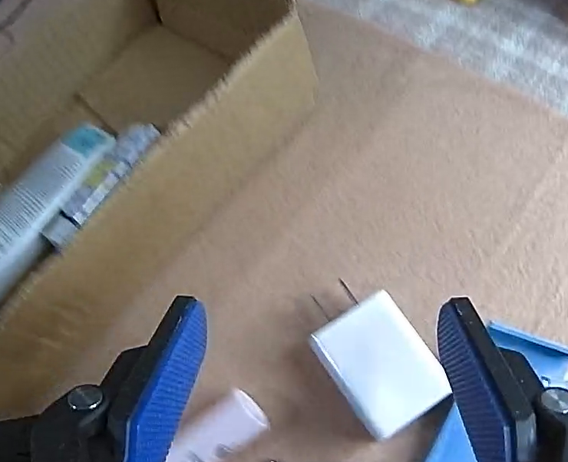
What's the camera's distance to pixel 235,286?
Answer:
about 0.212 metres
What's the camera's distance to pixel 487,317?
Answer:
about 0.178 metres
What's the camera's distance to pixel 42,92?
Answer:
about 0.278 metres
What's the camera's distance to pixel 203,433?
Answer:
about 0.168 metres
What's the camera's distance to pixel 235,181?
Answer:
about 0.221 metres
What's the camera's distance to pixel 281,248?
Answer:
about 0.214 metres
